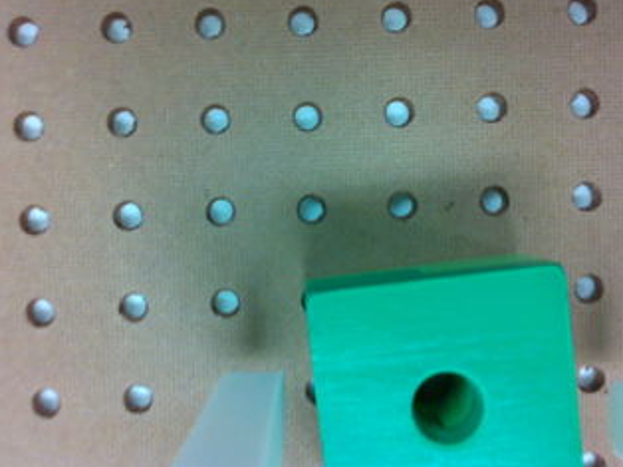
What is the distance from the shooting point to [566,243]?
169 mm

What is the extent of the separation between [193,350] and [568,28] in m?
0.135

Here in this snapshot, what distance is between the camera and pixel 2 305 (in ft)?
0.553

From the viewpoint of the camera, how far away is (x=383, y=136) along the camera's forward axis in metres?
0.167

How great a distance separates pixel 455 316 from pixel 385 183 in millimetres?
46

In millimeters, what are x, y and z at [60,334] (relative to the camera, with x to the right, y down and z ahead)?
(-69, 28, 169)

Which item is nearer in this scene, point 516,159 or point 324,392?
point 324,392

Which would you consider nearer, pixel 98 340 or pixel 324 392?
pixel 324 392

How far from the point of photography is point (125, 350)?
0.169 meters

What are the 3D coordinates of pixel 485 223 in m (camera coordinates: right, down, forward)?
(0.048, -0.003, 0.168)

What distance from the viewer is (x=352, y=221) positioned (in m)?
0.168

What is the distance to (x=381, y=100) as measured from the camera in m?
0.167

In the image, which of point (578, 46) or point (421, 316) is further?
point (578, 46)

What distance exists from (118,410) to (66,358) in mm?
20

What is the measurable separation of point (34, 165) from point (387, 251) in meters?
0.099

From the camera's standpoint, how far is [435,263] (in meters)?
0.169

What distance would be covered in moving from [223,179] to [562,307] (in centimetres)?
9.2

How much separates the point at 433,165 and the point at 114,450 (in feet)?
0.388

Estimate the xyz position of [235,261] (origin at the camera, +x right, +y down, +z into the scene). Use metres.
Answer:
(-0.021, 0.008, 0.169)

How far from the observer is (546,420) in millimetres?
139

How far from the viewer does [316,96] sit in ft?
0.547
